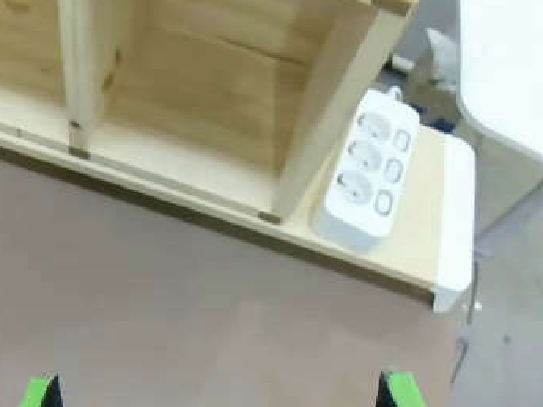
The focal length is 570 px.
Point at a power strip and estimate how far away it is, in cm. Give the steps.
Location: (370, 165)
Endpoints: (339, 159), (402, 185)
Span in pixels = sqrt((402 - 339)**2 + (185 - 159)**2) = 68 px
Physical span ~ 6.8 cm
Distance = focal length * physical span / span in pixels = 570 * 6.8 / 68 = 57.0 cm
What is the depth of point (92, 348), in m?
0.511
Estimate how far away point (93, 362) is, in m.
0.506
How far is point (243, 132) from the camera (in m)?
0.556
